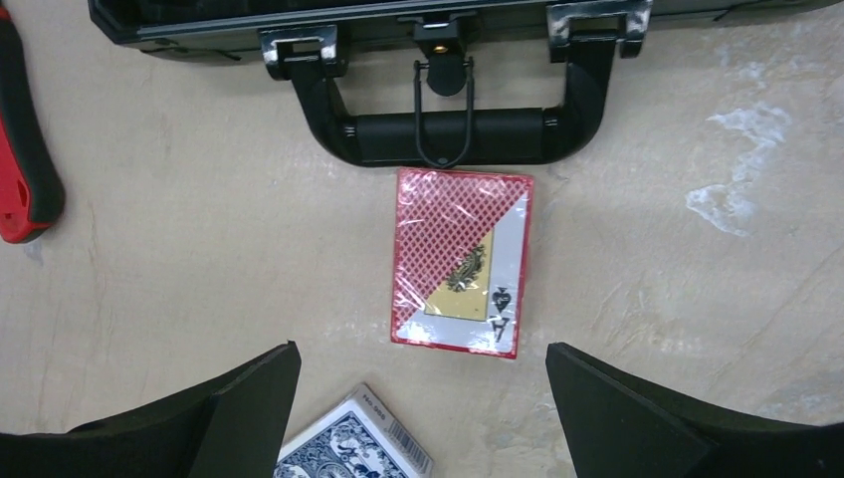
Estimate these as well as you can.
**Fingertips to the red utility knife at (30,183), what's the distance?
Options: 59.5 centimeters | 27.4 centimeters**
27.4 centimeters

